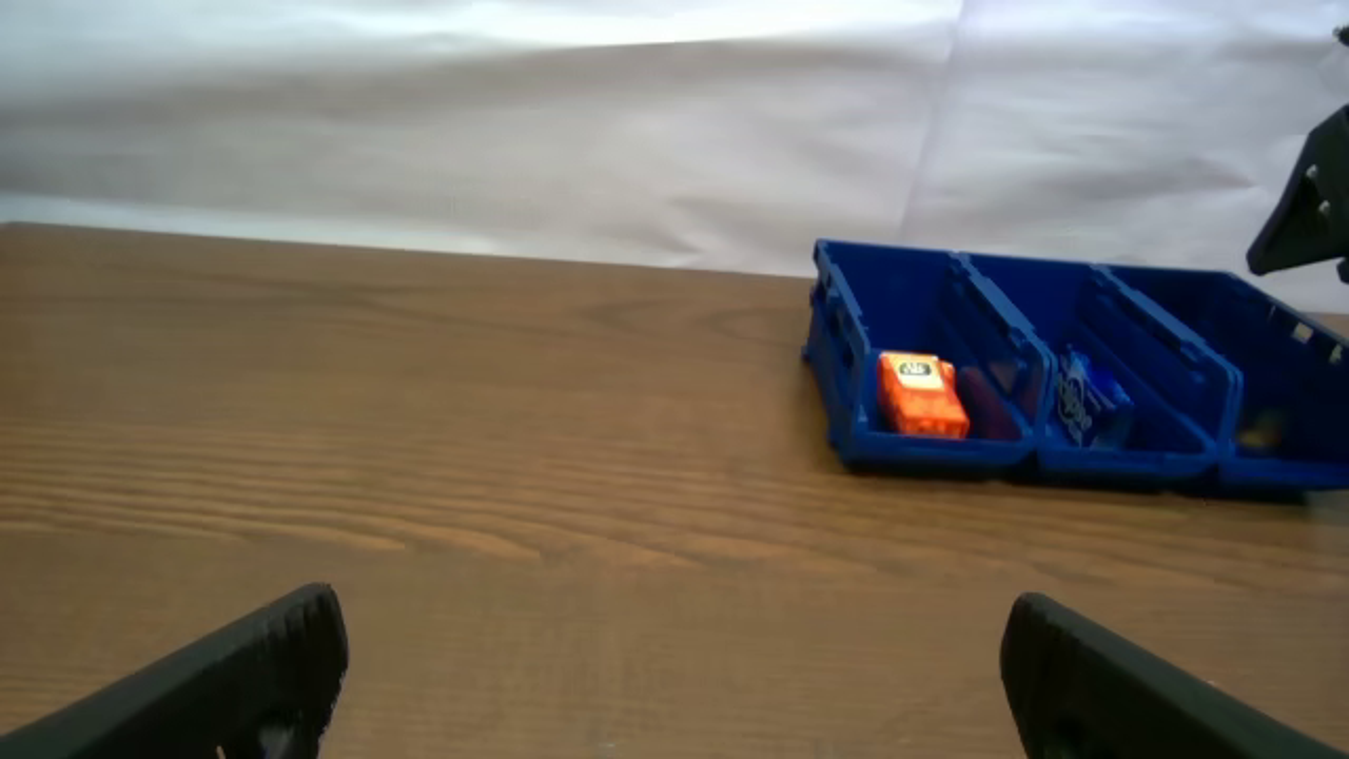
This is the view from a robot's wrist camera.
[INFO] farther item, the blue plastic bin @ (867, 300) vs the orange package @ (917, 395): The blue plastic bin.
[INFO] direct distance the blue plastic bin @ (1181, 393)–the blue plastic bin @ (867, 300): 192 millimeters.
